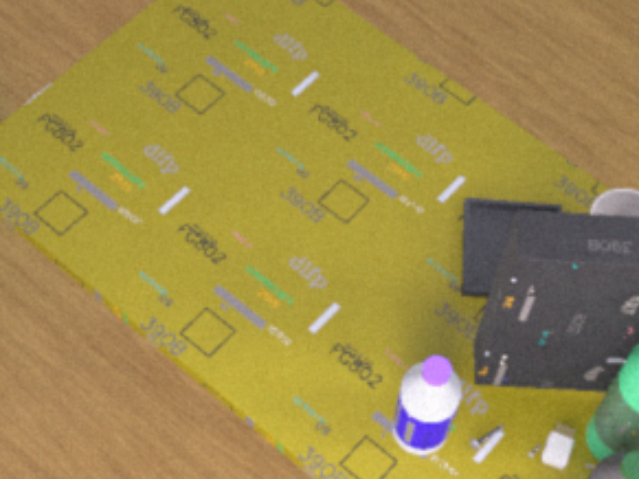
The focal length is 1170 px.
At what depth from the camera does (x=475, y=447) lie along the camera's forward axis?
133.1 centimetres

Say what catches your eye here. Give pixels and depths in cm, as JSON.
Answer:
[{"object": "box", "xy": [585, 297], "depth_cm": 119.0}]

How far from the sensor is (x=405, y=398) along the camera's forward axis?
1247 mm

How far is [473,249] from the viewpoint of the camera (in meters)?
1.479

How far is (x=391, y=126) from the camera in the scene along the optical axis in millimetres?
1579

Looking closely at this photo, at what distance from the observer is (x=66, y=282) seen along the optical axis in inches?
99.02

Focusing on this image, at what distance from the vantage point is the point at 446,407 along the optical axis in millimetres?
1237

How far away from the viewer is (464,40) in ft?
9.507
